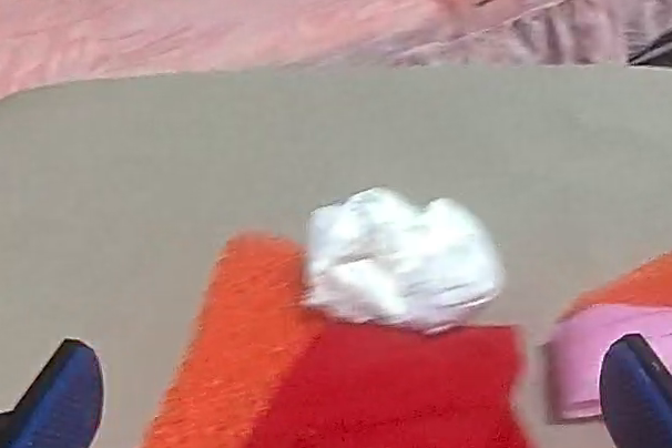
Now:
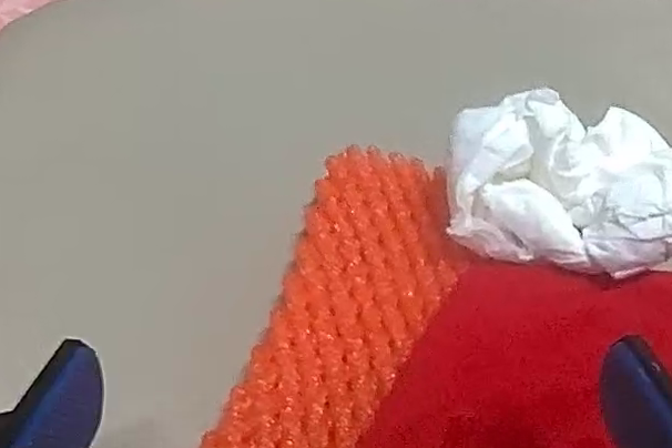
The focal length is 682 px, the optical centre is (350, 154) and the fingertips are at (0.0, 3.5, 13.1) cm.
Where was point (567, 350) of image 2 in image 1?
[387, 388]
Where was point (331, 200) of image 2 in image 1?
[226, 277]
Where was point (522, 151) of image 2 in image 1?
[359, 239]
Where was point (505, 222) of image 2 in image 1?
[346, 293]
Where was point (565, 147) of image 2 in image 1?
[390, 236]
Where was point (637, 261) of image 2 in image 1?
[445, 320]
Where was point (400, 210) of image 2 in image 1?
[278, 283]
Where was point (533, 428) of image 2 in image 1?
[356, 444]
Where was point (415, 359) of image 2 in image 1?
[279, 396]
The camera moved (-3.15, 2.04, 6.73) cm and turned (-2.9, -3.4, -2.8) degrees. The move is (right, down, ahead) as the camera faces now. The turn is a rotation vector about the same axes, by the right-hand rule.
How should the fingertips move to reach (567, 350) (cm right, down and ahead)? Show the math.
Same point in image 1: (387, 388)
Lens distortion: too large to triangulate
Estimated depth ≈ 16.0 cm
Right of the camera ≈ 5.4 cm
Down from the camera ≈ 4.9 cm
From the fingertips = (right, down, depth) − fingertips = (5.4, 4.9, 16.0) − (0.0, 3.5, 13.1) = (5.4, 1.4, 2.9) cm
If I closed now, would that point be between the fingertips? no
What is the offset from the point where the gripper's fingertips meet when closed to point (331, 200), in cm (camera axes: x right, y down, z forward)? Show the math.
Same point in image 1: (226, 277)
Lens distortion: small
With the camera's turn undone = (226, 277) rotated by (2.9, 3.4, 2.8) degrees = (263, 236)
Shift in x = 263 − 331 = -68 px
Pixels from centre = 263 − 350 = -87 px
Depth = (focal length × move right − pixels from centre × move ahead) ÷ shift = (682 × (-3.15) − (-87) × 6.73) ÷ (-68) = (-2148.3 − (-585.51)) ÷ (-68) = -1562.79 ÷ (-68) = 23.0 cm
Right of the camera = (x − centre x) × depth ÷ focal length = (331 − 350) × 23.0 ÷ 682 = -0.6 cm
Down from the camera = (y − centre y) × depth ÷ focal length = (200 − 154) × 23.0 ÷ 682 = 1.6 cm
From the fingertips = (right, down, depth) − fingertips = (-0.6, 1.6, 23.0) − (0.0, 3.5, 13.1) = (-0.6, -1.9, 9.9) cm
If I closed now, would that point be between the fingertips? no
